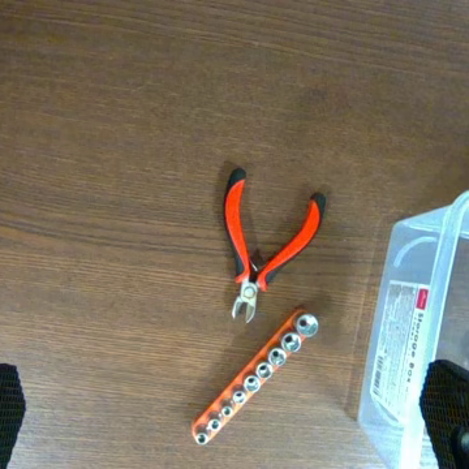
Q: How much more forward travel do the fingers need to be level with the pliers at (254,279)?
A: Looks like 194 mm.
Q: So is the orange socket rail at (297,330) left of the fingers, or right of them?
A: Right.
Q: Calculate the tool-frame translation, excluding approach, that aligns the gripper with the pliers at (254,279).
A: Aligning the claw with the pliers at (254,279) in the tool frame takes 22 mm right and 94 mm down.
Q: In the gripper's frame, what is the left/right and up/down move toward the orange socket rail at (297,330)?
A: The gripper should go 53 mm right and 125 mm down.
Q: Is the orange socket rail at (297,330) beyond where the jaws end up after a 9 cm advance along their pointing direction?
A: Yes.
